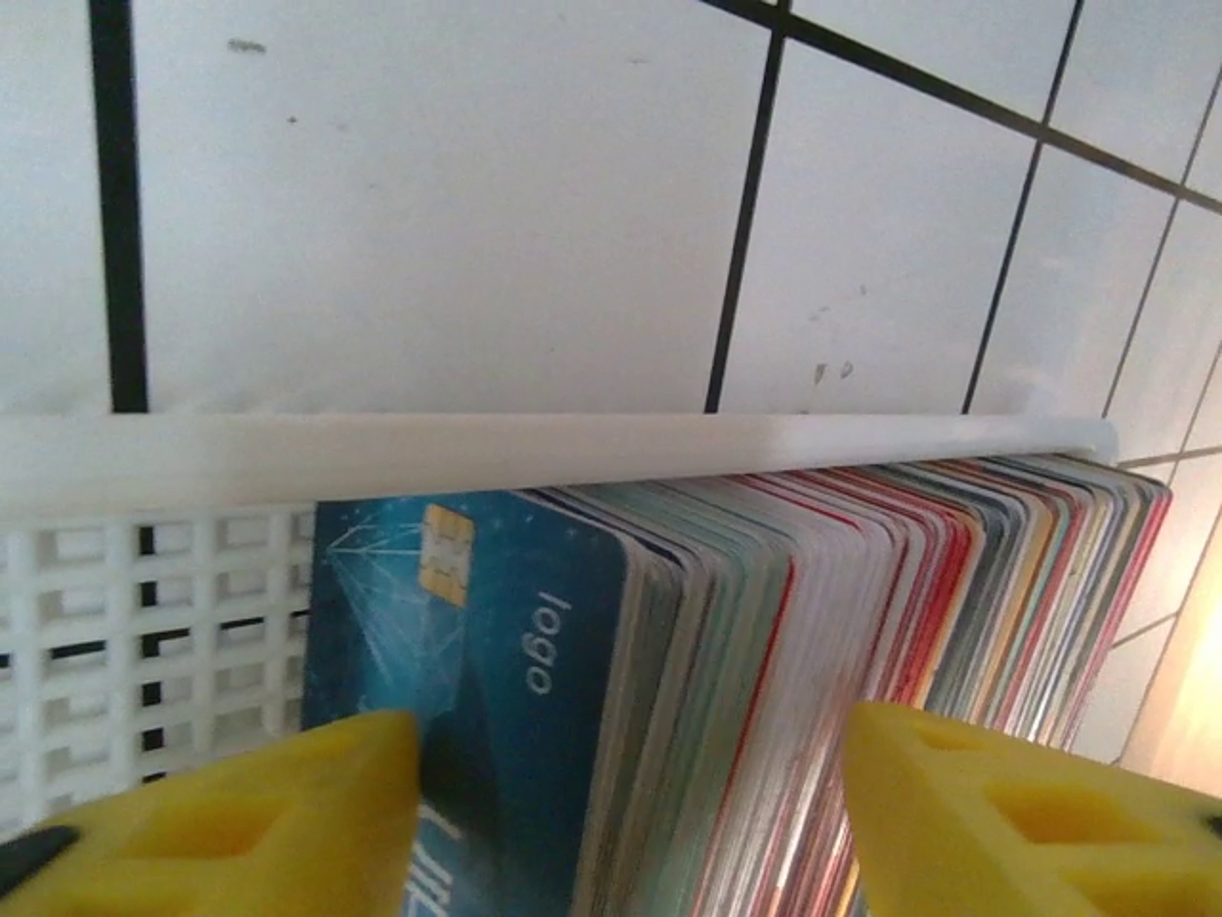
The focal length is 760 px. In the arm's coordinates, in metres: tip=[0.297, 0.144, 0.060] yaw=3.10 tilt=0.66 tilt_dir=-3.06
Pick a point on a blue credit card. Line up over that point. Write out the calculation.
Blue credit card: at (464, 610)
Spot straight below the gripper: (627, 745)
Offset right in the picture ≈ -0.015 m
Offset up in the picture ≈ 0.020 m
Picture right, in the arm's axes = (cos(yaw), sin(yaw)) = (cos(3.10), sin(3.10)) = (-0.999, 0.042)
Picture up, in the arm's axes = (-sin(yaw), cos(yaw)) = (-0.042, -0.999)
Move = offset right * picture right + offset up * picture up = -0.015 * (-0.999, 0.042) + 0.020 * (-0.042, -0.999) = (0.014, -0.021) m
New position = tip + move = (0.297, 0.144) + (0.014, -0.021) = (0.311, 0.123) m
Length of the move = sqrt(0.014^2 + (-0.021)^2) = 0.025 m
Already lined up (within 0.02 m)? 0.025 >= 0.02, so no
